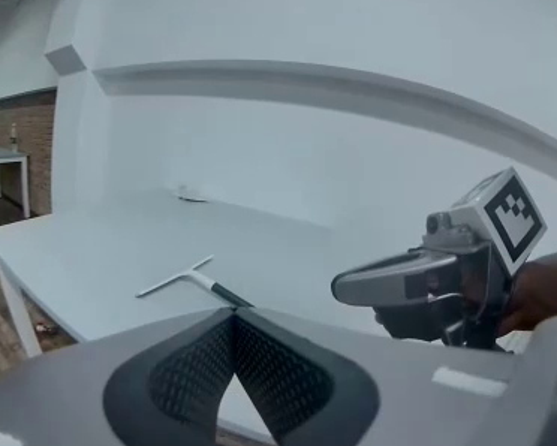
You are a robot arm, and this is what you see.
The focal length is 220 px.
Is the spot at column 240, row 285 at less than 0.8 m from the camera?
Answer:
yes
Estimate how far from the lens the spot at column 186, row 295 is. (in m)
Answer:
about 0.448 m
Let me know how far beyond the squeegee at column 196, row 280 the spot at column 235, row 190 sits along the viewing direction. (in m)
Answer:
about 0.723 m
